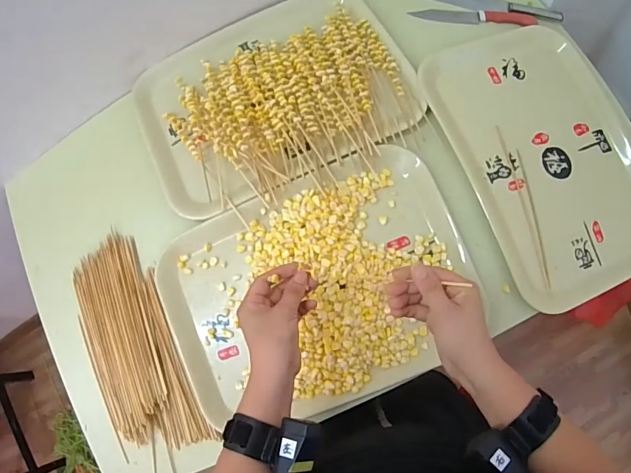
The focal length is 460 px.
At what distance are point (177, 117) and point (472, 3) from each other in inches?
19.41

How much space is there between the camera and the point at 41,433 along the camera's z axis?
1.270 metres

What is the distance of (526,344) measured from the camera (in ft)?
3.855

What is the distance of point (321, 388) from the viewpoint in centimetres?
53.5

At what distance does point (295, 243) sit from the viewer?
575 mm

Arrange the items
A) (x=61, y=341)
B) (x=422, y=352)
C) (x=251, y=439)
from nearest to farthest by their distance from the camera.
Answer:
(x=251, y=439) → (x=422, y=352) → (x=61, y=341)

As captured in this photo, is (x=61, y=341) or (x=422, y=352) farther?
(x=61, y=341)

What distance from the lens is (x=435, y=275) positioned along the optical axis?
0.408m

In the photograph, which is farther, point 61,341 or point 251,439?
point 61,341

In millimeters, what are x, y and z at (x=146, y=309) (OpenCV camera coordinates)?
(-231, 97, 587)

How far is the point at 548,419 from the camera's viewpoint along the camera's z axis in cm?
34.0

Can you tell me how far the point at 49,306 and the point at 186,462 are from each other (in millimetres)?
326

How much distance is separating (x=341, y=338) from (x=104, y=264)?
0.353 meters

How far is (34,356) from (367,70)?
4.705 feet

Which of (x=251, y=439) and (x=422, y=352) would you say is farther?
(x=422, y=352)

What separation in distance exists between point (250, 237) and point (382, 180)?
18.8 centimetres

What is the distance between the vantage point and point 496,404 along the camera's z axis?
36.0 cm

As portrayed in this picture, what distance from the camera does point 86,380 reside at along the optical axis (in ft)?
1.912

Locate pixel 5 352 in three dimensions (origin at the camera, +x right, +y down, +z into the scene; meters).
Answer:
(-1.070, 0.366, 1.273)

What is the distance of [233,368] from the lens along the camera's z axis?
561 mm

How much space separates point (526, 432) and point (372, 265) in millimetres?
278

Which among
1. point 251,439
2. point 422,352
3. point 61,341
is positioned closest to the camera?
point 251,439

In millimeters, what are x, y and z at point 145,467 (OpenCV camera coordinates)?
(-238, 322, 550)
